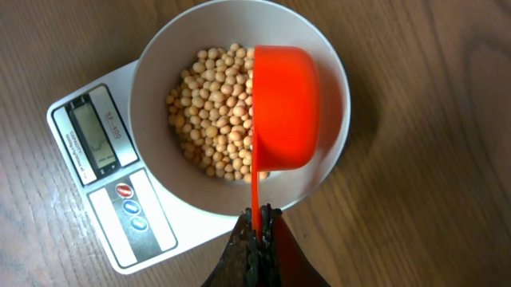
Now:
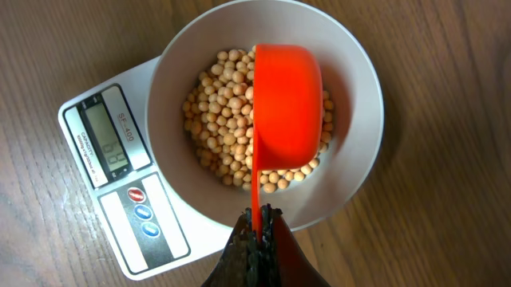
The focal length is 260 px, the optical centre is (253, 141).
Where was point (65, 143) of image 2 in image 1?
[54, 143]
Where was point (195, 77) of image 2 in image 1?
[177, 75]
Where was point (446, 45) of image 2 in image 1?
[417, 42]
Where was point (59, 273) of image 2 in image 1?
[49, 270]
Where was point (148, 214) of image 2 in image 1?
[136, 209]
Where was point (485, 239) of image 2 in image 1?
[458, 224]
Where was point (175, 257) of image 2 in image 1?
[163, 250]
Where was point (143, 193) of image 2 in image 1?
[131, 188]
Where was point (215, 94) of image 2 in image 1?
[198, 90]
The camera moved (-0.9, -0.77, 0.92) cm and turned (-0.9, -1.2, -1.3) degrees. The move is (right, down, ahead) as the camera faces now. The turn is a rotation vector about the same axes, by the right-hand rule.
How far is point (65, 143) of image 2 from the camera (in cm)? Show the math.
Match in image 1: (54, 143)
Lens distortion: small
Without the rotation = (54, 143) rotated by (0.9, 1.2, 1.3) degrees = (63, 135)
Parallax in y = 135 - 143 = -8 px, too small to triangulate
Depth: about 21.7 cm
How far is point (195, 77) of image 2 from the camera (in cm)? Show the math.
Match in image 1: (177, 75)
Lens distortion: small
Without the rotation = (177, 75) rotated by (0.9, 1.2, 1.3) degrees = (184, 69)
Parallax in x = 184 - 195 = -11 px
Pixels from centre = 184 - 253 = -69 px
Depth = (focal length * move right - pixels from centre * move ahead) / parallax = (260 * (-0.9) - (-69) * 0.92) / (-11) = (-234 - (-63.48)) / (-11) = -170.52 / (-11) = 15.5 cm
